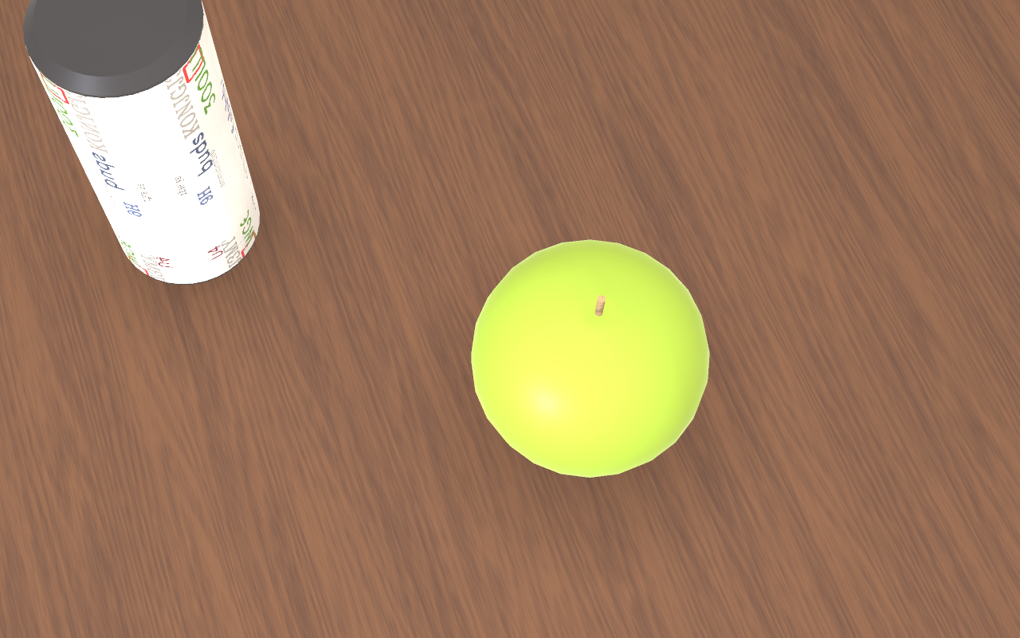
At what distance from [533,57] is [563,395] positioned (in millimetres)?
185

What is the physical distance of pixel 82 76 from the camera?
1.346 feet

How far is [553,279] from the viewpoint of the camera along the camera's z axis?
1.500 feet

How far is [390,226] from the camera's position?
54.4 centimetres

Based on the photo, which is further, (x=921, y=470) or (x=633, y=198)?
(x=633, y=198)

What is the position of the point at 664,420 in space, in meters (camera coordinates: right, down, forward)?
(0.050, 0.033, 0.456)

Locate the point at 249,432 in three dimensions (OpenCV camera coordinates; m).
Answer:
(-0.093, 0.041, 0.508)

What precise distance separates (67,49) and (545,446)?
190 millimetres

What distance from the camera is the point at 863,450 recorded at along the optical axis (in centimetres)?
51.1

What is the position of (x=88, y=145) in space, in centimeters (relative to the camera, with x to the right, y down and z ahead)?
(-13.1, -5.4, 44.3)

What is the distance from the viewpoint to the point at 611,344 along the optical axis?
1.463 feet

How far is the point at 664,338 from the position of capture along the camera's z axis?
0.451 m

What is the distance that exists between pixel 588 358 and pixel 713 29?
20.2cm

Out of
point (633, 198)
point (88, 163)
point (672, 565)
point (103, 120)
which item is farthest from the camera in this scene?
point (633, 198)

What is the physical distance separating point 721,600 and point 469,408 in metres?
0.111

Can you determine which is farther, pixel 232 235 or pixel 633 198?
pixel 633 198

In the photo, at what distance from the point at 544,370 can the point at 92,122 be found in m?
0.157

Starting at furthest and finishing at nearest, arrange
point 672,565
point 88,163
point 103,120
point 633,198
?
point 633,198 → point 672,565 → point 88,163 → point 103,120

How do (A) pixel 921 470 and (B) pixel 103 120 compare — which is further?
(A) pixel 921 470

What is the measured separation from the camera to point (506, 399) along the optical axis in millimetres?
458

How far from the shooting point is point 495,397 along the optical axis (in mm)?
462

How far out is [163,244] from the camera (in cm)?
49.7

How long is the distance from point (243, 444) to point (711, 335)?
176 mm
